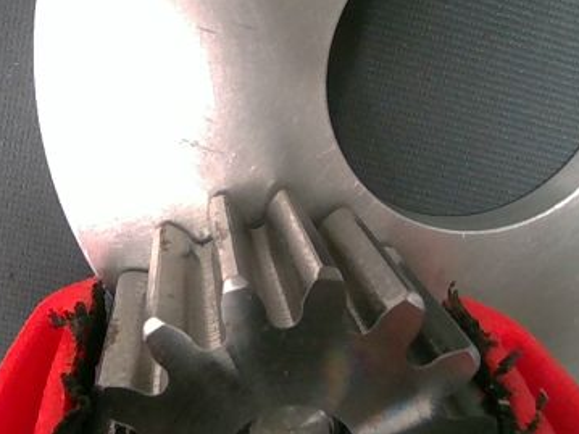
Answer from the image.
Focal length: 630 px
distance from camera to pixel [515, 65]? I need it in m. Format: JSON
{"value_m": 0.109}

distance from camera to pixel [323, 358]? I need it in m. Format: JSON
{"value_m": 0.073}

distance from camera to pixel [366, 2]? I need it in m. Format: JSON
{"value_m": 0.100}

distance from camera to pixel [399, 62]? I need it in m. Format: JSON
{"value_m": 0.105}

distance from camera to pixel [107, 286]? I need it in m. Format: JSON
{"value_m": 0.103}

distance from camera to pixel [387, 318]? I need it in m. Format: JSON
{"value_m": 0.072}

